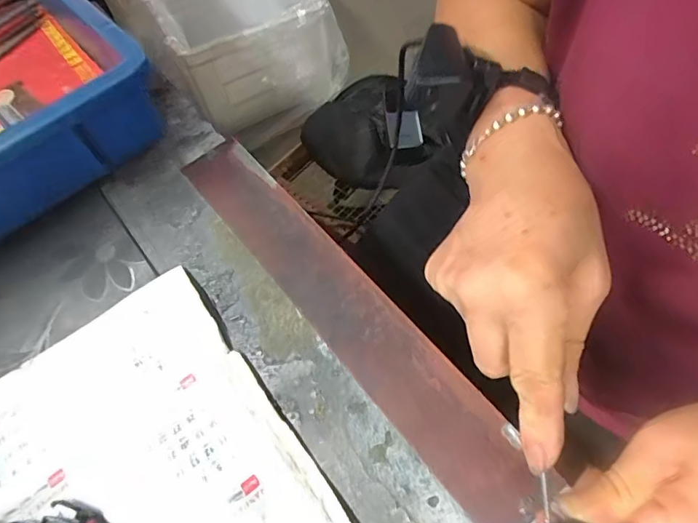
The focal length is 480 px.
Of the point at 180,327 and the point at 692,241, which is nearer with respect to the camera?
the point at 692,241

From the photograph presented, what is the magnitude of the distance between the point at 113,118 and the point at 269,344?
190 millimetres

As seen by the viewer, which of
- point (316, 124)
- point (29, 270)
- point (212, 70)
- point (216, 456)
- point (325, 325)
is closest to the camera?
point (216, 456)

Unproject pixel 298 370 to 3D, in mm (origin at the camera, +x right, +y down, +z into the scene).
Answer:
(-30, 66, 300)

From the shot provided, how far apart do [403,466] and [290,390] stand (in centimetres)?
7.8

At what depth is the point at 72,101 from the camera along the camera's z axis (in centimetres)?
31.0

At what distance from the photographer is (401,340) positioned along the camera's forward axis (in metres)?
0.30

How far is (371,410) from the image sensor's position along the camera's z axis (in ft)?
0.93

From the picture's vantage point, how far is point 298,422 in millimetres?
287

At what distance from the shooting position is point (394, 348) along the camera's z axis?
0.974ft

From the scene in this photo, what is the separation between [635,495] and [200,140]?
0.36 m

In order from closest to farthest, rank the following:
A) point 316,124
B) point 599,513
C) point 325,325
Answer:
point 599,513 → point 325,325 → point 316,124

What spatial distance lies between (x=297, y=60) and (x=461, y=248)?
1.05m

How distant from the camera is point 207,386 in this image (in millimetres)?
298

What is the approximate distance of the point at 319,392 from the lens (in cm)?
29.2

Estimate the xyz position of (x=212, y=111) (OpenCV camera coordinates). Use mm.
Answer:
(-330, -365, 1177)

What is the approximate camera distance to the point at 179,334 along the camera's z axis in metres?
0.31

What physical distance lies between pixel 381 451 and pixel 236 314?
124 millimetres

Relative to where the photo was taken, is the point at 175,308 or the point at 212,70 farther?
the point at 212,70

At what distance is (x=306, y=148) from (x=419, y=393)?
59.2 centimetres

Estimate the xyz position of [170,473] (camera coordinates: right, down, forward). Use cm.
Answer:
(-9.8, 11.6, 28.1)

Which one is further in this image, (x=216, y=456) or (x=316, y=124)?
(x=316, y=124)

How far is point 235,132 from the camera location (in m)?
1.25
